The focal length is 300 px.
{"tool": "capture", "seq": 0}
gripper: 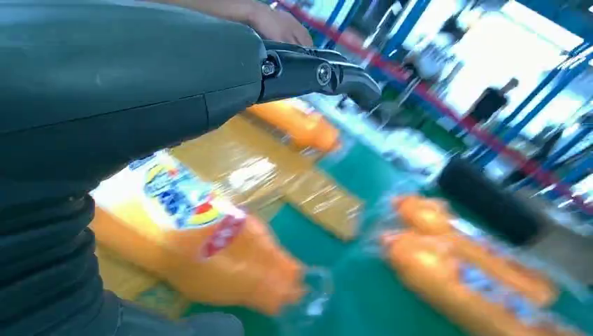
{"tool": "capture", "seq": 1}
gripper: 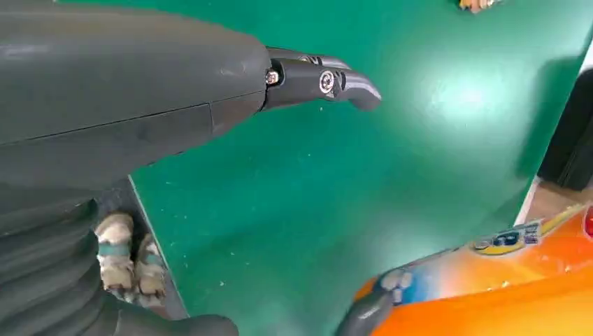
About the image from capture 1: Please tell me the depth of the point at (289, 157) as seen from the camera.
about 27.8 cm
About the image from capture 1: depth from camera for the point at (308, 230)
about 32.2 cm
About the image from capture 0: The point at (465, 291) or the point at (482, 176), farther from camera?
the point at (482, 176)
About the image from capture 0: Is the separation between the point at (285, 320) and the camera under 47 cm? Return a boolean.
true
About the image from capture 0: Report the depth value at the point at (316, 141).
about 56.1 cm
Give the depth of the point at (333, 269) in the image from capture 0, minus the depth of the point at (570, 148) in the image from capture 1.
-27.1 cm
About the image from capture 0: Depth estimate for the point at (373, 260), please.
about 38.7 cm
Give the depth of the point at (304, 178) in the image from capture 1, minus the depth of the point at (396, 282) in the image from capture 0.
-7.7 cm
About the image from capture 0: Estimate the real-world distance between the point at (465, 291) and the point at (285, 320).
about 21.6 cm
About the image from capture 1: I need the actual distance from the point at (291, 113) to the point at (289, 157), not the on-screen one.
about 4.1 cm
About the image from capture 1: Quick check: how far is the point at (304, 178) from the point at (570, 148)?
about 63.4 cm
